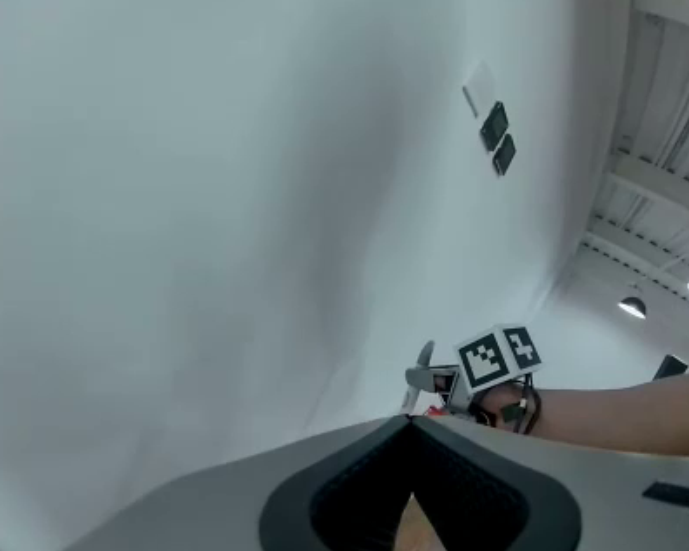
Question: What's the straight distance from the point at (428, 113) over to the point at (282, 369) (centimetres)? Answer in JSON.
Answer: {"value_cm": 51.0}

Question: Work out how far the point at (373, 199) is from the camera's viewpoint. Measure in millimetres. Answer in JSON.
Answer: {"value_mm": 411}

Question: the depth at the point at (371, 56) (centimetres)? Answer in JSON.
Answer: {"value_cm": 28.3}

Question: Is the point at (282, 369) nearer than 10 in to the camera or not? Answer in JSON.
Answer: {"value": false}

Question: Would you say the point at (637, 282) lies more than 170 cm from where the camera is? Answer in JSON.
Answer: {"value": true}

